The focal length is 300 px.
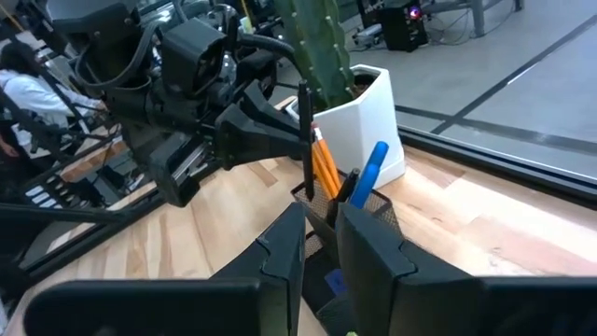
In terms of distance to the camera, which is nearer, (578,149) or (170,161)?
(170,161)

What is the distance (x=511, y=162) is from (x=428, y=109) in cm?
201.1

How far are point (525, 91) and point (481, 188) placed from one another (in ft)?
6.57

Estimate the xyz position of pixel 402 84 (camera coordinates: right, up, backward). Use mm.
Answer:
(950, 727, -2722)

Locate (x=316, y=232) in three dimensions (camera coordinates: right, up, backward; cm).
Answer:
(2.2, -7.5, -34.1)

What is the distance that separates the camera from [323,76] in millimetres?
371

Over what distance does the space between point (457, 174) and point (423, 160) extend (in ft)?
0.19

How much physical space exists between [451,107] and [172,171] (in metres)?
2.21

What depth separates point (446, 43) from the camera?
3.07 meters

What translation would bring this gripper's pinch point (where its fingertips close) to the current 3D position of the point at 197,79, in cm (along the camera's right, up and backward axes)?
(-9.3, 8.9, -14.2)

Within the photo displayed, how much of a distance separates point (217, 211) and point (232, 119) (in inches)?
13.33

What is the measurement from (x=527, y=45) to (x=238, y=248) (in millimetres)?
2873

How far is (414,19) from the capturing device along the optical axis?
10.451ft

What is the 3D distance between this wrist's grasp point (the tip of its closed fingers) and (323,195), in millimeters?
224

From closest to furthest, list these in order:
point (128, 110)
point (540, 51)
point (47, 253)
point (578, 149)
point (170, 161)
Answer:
point (170, 161) < point (128, 110) < point (47, 253) < point (578, 149) < point (540, 51)

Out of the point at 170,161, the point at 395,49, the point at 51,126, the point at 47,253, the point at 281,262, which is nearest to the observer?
the point at 281,262

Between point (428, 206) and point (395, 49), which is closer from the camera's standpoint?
point (428, 206)

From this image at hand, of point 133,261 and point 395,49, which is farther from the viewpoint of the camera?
point 395,49

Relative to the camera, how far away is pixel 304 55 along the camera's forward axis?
0.36 meters

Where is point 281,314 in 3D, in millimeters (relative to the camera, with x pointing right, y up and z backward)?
(-2, -22, -45)

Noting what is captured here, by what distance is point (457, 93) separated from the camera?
2.19 metres

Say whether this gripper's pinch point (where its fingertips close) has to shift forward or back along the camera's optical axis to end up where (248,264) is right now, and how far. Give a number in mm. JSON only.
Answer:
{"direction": "back", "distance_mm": 46}

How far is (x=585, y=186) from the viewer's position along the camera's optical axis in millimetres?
279

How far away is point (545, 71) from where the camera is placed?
6.426 ft

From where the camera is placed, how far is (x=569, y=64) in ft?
6.25

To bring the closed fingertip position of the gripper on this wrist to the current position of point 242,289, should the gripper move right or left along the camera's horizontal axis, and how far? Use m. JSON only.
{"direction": "left", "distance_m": 0.017}

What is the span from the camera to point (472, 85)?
220.0 cm
